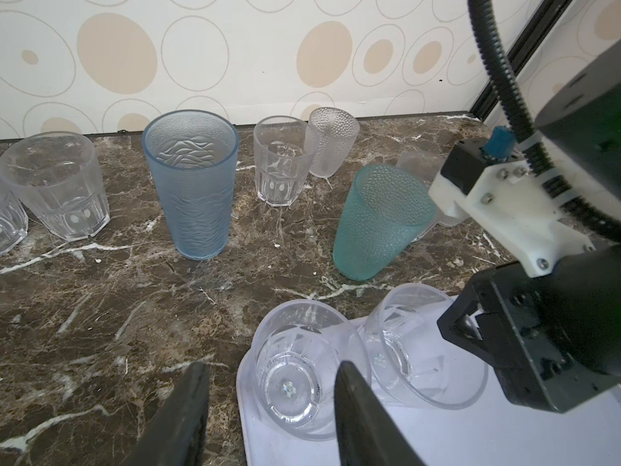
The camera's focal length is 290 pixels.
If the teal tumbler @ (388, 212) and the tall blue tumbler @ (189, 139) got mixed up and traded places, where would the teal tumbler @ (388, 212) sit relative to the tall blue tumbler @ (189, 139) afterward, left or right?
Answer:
Left
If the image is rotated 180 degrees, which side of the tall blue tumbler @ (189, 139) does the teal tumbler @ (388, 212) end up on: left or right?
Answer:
Left
